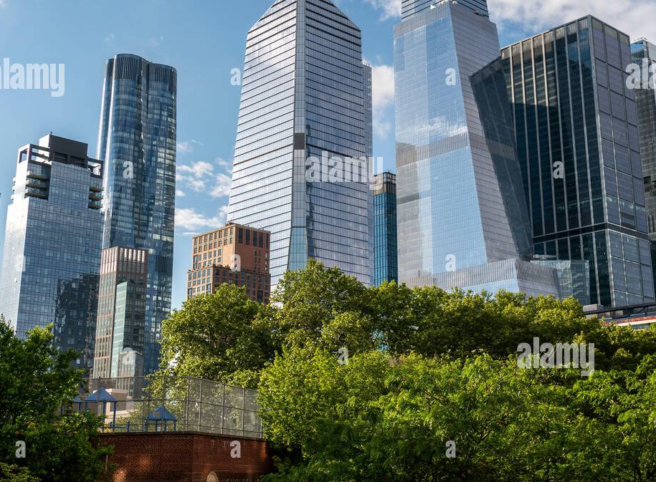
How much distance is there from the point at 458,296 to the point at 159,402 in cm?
3505

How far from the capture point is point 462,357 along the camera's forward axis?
59.9 meters

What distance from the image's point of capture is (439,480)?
27.5 m

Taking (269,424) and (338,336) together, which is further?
(338,336)

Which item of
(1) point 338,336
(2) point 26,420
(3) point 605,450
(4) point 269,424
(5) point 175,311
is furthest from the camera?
(5) point 175,311

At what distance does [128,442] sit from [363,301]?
32.0m

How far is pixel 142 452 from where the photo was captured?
3304 centimetres

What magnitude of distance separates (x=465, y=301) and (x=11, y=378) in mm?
40074

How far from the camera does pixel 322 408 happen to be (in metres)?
36.3

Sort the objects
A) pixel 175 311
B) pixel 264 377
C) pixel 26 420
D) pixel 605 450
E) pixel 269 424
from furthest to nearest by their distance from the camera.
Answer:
pixel 175 311 → pixel 264 377 → pixel 269 424 → pixel 26 420 → pixel 605 450

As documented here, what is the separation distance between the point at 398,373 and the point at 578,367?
22.4m

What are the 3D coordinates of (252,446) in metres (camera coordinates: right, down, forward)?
(-3.34, 9.14, 37.73)

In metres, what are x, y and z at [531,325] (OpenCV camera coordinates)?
(15.46, 6.43, 63.62)

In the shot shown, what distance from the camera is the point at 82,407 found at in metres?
35.9

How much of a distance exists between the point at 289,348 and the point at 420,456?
30415mm

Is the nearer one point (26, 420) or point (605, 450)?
point (605, 450)

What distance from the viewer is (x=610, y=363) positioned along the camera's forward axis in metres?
62.3

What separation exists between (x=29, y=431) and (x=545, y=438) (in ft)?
57.2

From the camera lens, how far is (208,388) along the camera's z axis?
1360 inches

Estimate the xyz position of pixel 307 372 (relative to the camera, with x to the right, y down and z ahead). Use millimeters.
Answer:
(-954, 6288, 40497)

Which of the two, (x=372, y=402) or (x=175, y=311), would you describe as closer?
(x=372, y=402)

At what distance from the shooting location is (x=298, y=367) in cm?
4122

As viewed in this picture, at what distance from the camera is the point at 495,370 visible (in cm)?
3026
